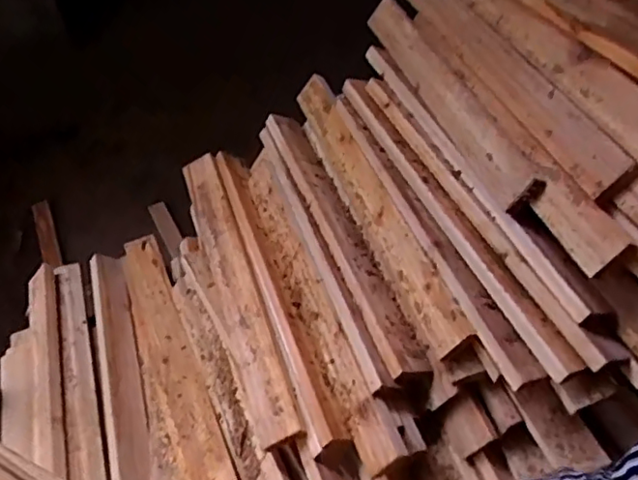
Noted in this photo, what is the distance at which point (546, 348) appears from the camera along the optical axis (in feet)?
2.04

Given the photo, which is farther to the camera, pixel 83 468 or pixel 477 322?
pixel 83 468

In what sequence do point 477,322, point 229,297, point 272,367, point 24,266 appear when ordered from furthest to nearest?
point 24,266
point 229,297
point 272,367
point 477,322

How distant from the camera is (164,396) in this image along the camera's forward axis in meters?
0.84

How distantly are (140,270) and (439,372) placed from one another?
532 millimetres

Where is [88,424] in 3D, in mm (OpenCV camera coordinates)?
(-324, 258, 870)

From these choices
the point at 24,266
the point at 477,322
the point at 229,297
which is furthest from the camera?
the point at 24,266

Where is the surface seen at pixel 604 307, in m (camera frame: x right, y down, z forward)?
(0.290, 0.068, 0.629)

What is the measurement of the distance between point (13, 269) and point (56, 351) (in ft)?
3.77

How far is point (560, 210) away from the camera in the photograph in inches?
25.10

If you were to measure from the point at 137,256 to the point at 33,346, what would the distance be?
8.27 inches

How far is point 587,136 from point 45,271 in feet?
2.87

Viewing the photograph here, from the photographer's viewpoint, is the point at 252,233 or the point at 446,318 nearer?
the point at 446,318

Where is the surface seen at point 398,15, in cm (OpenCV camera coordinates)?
(12.2, -34.3, 95.1)

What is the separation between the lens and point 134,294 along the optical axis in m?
0.98

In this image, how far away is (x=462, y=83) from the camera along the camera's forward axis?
78.5 centimetres

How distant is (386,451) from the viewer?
0.67 meters

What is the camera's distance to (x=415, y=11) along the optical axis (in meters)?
0.93

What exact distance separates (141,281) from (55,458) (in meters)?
0.29

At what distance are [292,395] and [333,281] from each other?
0.15 metres

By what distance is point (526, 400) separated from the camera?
0.68m

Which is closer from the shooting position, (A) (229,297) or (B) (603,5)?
(B) (603,5)

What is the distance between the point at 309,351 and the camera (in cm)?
76.9
